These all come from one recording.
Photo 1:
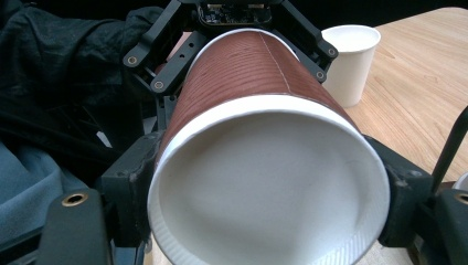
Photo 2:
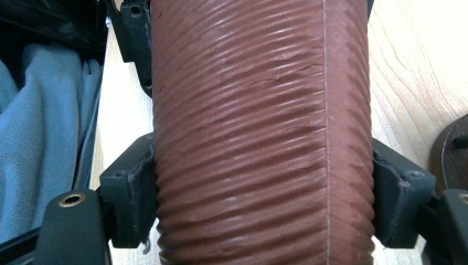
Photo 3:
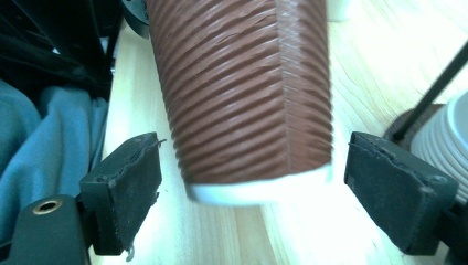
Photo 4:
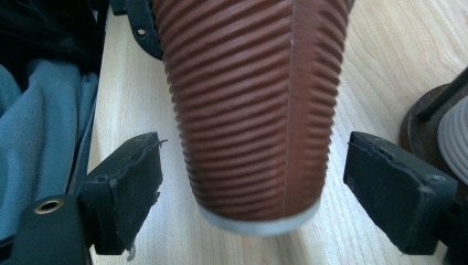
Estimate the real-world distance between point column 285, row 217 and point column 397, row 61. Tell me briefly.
That's roughly 19.2 centimetres.
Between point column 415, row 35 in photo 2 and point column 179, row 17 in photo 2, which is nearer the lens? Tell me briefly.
Going with point column 179, row 17 in photo 2.
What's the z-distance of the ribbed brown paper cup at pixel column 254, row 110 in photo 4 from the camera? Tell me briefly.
Estimated at 7.3 centimetres.
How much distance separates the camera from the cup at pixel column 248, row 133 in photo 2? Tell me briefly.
About 5.6 centimetres.
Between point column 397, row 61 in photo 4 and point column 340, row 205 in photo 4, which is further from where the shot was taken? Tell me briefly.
Probably point column 397, row 61 in photo 4.
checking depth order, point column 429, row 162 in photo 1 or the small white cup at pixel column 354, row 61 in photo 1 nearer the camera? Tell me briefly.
Point column 429, row 162 in photo 1 is the nearer one.
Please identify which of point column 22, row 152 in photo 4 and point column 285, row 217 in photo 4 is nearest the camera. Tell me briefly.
That's point column 285, row 217 in photo 4.
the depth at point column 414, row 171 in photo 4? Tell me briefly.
Around 6.4 centimetres.
